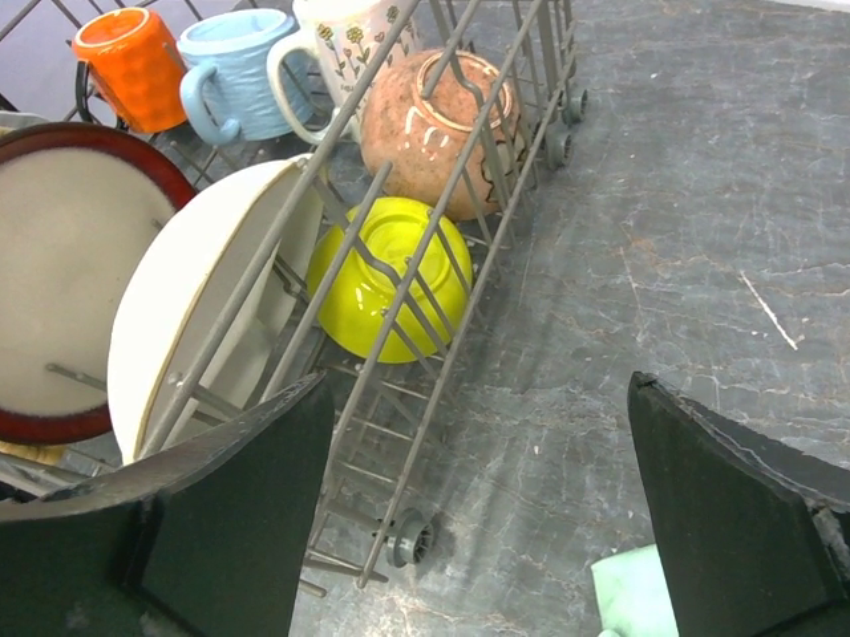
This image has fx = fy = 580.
Query: With respect to the white patterned mug @ (341, 32), does a leftward slide of the gripper in the camera image move it away from it or toward it?
Result: toward it
Query: If the camera image were accidentally flipped horizontally twice, which side of the gripper would the white patterned mug @ (341, 32) be on, right or left?
Result: left
